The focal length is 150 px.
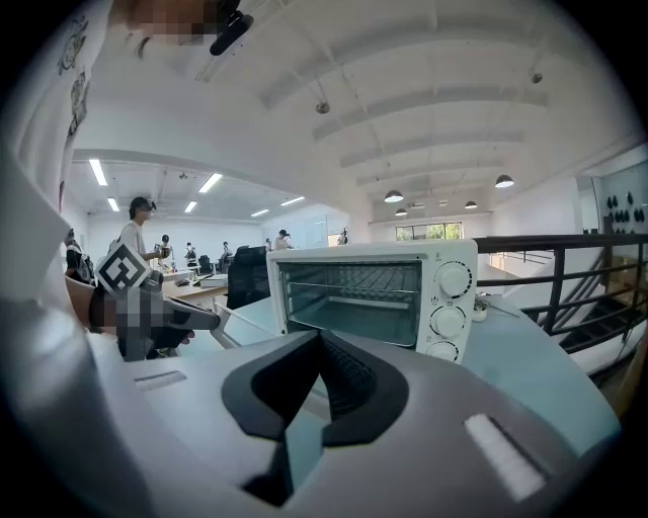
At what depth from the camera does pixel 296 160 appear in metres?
2.91

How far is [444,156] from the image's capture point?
3.17 meters

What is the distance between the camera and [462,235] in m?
4.31

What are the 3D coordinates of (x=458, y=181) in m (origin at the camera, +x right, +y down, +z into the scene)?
(4.711, -2.602, 3.958)

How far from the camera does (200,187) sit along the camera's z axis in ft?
10.35

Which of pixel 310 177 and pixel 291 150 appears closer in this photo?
pixel 291 150

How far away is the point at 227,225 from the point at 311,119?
15.533 feet

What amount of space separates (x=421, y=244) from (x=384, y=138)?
430.8 centimetres

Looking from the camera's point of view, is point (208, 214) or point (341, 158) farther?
point (208, 214)

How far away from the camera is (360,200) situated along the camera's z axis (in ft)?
17.65

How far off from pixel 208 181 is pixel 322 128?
9.587ft

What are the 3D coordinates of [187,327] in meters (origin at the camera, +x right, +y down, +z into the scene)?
(-0.193, 0.102, 0.164)

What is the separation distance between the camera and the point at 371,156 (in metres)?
3.63

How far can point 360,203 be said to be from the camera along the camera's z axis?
5.39m

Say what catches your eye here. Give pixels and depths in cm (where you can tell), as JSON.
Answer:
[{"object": "lowered door", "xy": [233, 327], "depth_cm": 50.2}, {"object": "dark railing", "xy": [566, 242]}, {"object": "white toaster oven", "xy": [370, 292]}, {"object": "pale blue desk", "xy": [537, 364]}]

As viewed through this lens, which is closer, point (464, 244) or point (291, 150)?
point (464, 244)

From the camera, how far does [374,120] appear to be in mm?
2563

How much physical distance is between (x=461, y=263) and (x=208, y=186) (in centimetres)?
463.0
